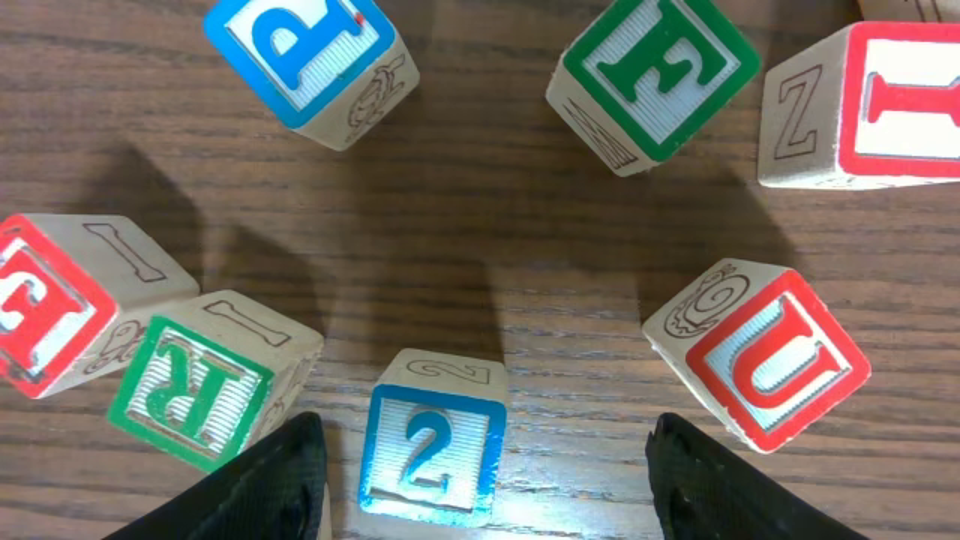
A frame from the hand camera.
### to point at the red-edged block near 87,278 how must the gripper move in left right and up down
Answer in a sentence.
It needs 8.3 cm to the left and 2.6 cm up.

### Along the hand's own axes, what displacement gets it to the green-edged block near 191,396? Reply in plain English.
6.2 cm to the left, 0.2 cm up and 1.1 cm forward in the gripper frame.

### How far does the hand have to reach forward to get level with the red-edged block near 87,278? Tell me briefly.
2.0 cm or so.

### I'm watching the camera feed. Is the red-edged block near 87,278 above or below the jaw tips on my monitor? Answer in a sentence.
In the camera image, the red-edged block near 87,278 is above the jaw tips.

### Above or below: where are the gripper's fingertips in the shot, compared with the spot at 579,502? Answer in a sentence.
The gripper's fingertips appear above the spot at 579,502 in the shot.

